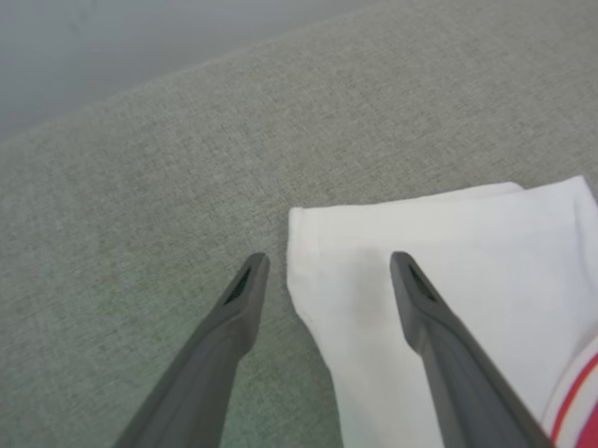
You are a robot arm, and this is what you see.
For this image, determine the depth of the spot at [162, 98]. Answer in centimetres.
In this image, the depth of the spot at [162, 98] is roughly 13.4 cm.
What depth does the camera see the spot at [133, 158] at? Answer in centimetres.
The camera sees the spot at [133, 158] at a depth of 12.2 cm.
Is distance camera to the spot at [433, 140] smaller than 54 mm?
No.
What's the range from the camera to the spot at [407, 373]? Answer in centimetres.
From the lens, the spot at [407, 373] is about 9.8 cm away.
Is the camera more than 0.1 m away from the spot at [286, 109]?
Yes.
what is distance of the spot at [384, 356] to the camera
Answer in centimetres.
The camera sees the spot at [384, 356] at a depth of 10.0 cm.
